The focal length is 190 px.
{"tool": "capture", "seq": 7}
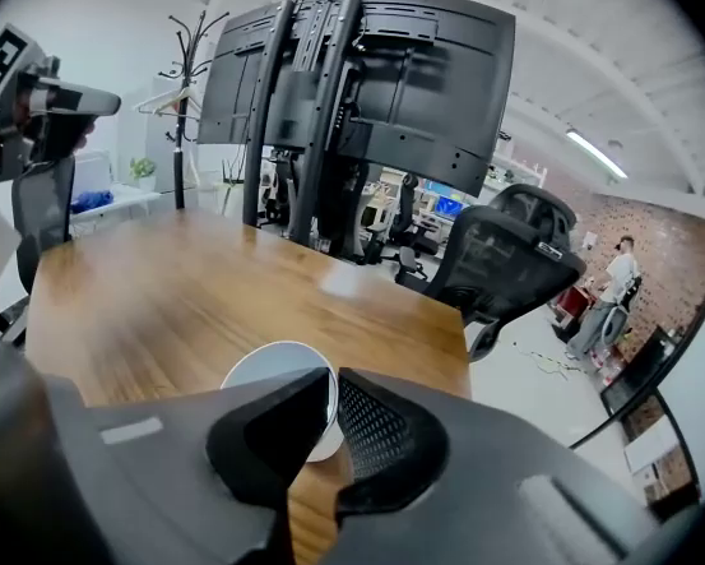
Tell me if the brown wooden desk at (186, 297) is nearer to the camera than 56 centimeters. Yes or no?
Yes.
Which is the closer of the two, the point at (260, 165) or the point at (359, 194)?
point at (260, 165)
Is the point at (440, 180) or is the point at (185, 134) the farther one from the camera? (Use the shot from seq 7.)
point at (185, 134)
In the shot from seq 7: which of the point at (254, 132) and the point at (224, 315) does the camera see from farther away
point at (254, 132)
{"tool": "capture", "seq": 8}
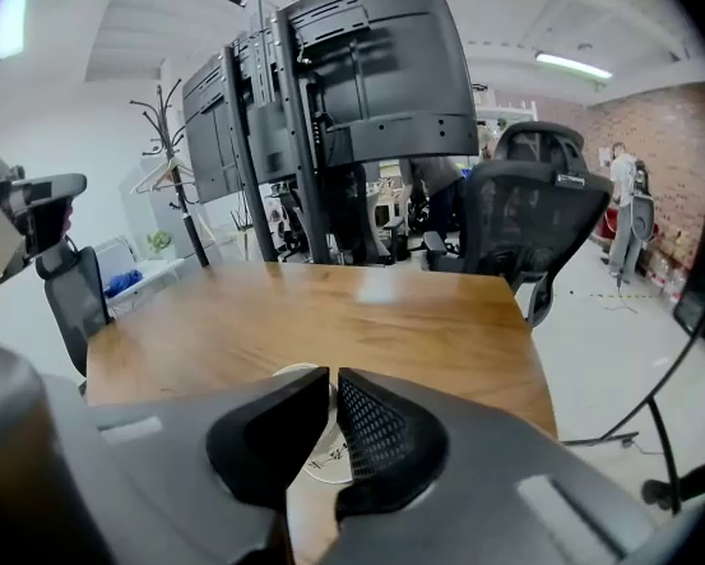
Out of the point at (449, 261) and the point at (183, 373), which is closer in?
point at (183, 373)
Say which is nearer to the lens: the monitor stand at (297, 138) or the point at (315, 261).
monitor stand at (297, 138)
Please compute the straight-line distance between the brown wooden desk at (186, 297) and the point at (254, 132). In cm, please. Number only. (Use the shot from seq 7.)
48.6
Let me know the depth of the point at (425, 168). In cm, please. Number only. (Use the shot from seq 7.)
44.0
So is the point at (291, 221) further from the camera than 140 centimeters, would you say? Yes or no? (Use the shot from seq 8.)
Yes.
